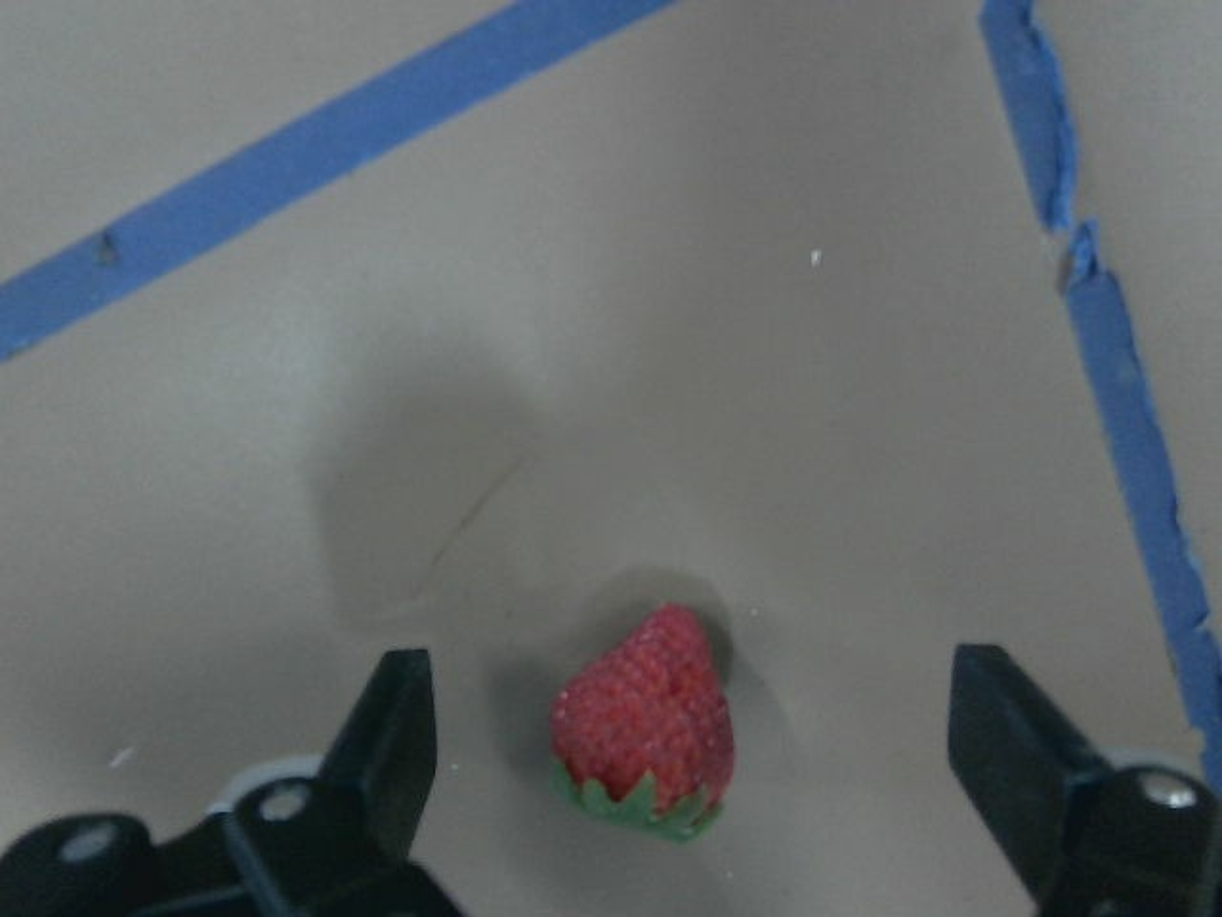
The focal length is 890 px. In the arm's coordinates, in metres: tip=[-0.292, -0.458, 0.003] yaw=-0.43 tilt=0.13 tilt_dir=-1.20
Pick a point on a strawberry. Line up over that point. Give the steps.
Strawberry: pixel (642, 736)
Going straight down, the gripper lands at: (691, 672)
Error right in the image ~ -0.010 m
Error up in the image ~ 0.001 m
Image right, in the arm's axes = (cos(yaw), sin(yaw)) = (cos(-0.43), sin(-0.43)) = (0.909, -0.417)
Image up, in the arm's axes = (-sin(yaw), cos(yaw)) = (0.417, 0.909)
Move = error right * image right + error up * image up = -0.010 * (0.909, -0.417) + 0.001 * (0.417, 0.909) = (-0.009, 0.005) m
Goal = tip + move = (-0.292, -0.458) + (-0.009, 0.005) = (-0.301, -0.453) m
Length of the move = sqrt((-0.009)**2 + 0.005**2) = 0.010 m
Lined up before moving (within 0.02 m)? 0.010 < 0.02, so yes
